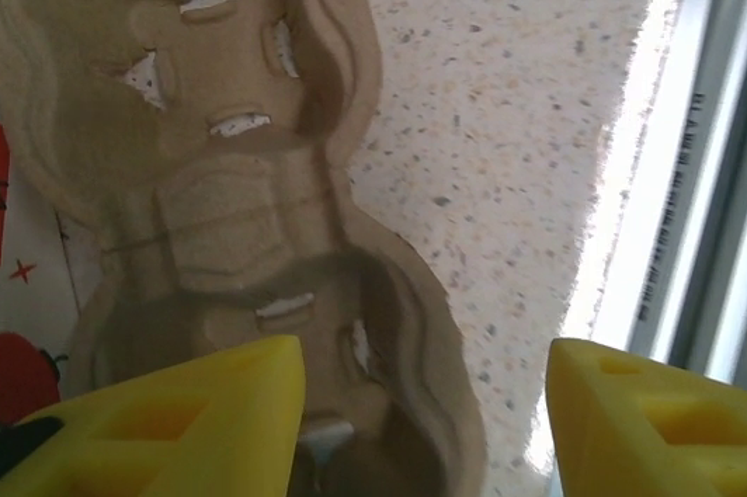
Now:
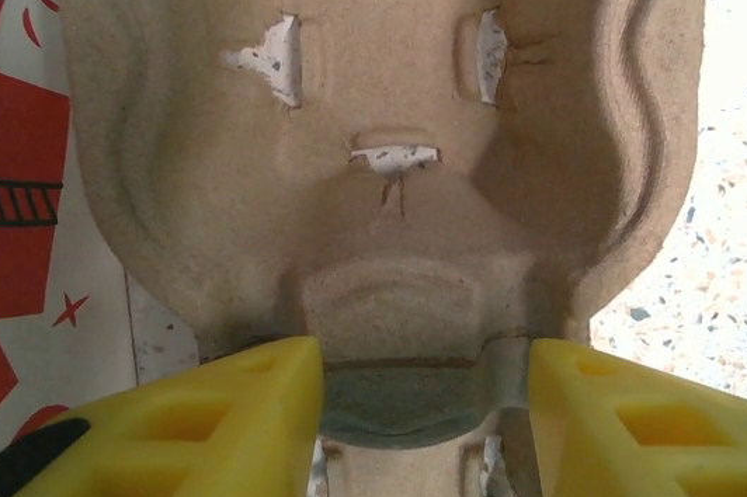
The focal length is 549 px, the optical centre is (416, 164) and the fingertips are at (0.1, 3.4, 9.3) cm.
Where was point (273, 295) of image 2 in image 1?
[148, 209]
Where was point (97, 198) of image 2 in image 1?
[19, 156]
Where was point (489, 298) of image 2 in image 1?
[286, 176]
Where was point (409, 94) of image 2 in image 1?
[238, 82]
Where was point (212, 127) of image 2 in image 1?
[95, 112]
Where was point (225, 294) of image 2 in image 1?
[113, 208]
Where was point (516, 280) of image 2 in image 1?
[305, 164]
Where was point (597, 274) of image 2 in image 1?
[336, 134]
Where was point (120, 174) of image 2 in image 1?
[31, 140]
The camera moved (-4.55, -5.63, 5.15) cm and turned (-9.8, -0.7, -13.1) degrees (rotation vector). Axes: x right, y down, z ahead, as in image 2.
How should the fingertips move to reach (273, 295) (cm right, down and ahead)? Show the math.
Same point in image 1: (148, 209)
Lens distortion: small
Corrected for the turn = (148, 209) rotated by (9.8, 0.7, 13.1) degrees = (161, 54)
Shift in y = 54 - 295 = -241 px
Pixels from centre = 54 - 164 = -110 px
Depth = (focal length * move down - pixels from centre * move ahead) / shift = (549 * (-5.63) - (-110) * 5.15) / (-241) = (-3090.87 - (-566.5)) / (-241) = -2524.37 / (-241) = 10.5 cm
Right of the camera = (x - centre x) * depth / focal length = (273 - 416) * 10.5 / 549 = -2.7 cm
Down from the camera = (y - centre y) * depth / focal length = (295 - 164) * 10.5 / 549 = 2.5 cm
From the fingertips = (right, down, depth) - fingertips = (-2.7, 2.5, 10.5) - (0.1, 3.4, 9.3) = (-2.8, -0.9, 1.2) cm
Would the fingertips close on that exact spot? maybe
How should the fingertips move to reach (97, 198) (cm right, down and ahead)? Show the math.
Same point in image 1: (19, 156)
Lens distortion: small
Corrected for the turn = (19, 156) rotated by (9.8, 0.7, 13.1) degrees = (40, -30)
Shift in y = -30 - 198 = -228 px
Pixels from centre = -30 - 164 = -194 px
Depth = (focal length * move down - pixels from centre * move ahead) / shift = (549 * (-5.63) - (-194) * 5.15) / (-228) = (-3090.87 - (-999.1)) / (-228) = -2091.77 / (-228) = 9.2 cm
Right of the camera = (x - centre x) * depth / focal length = (97 - 416) * 9.2 / 549 = -5.3 cm
Down from the camera = (y - centre y) * depth / focal length = (198 - 164) * 9.2 / 549 = 0.6 cm
From the fingertips = (right, down, depth) - fingertips = (-5.3, 0.6, 9.2) - (0.1, 3.4, 9.3) = (-5.4, -2.8, -0.1) cm
Would the fingertips close on that exact spot? no
